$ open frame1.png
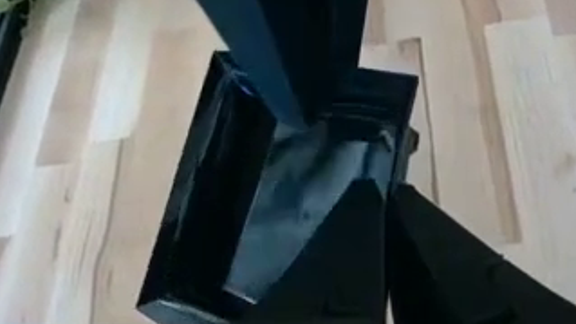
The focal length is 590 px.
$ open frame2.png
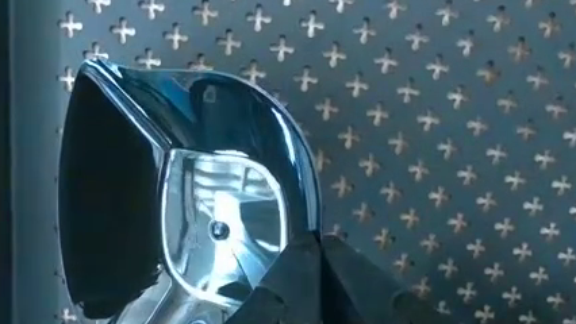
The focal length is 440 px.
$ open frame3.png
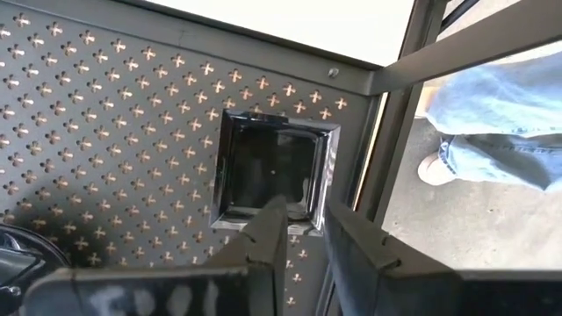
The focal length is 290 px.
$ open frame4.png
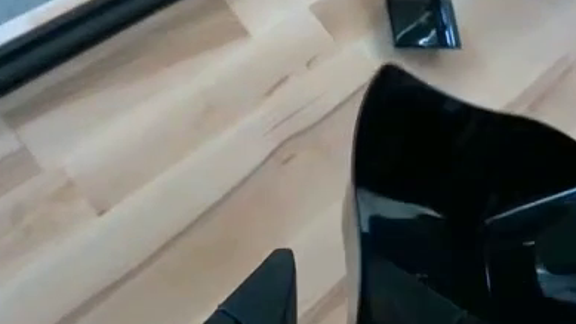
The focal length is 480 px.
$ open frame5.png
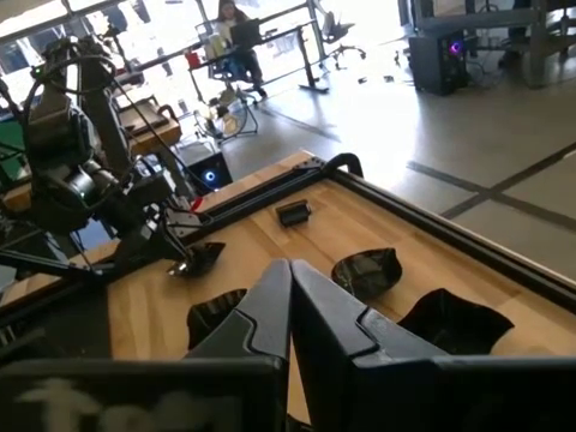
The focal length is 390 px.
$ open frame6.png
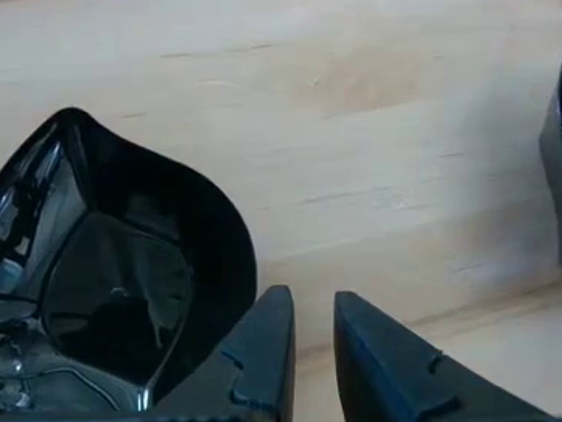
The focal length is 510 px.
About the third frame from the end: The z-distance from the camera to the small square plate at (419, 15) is 15.7 in.
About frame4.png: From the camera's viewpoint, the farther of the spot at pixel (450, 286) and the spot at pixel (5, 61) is the spot at pixel (5, 61).
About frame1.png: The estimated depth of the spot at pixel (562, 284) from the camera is 12.1 in.
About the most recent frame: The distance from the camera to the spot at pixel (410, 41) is 7.4 in.
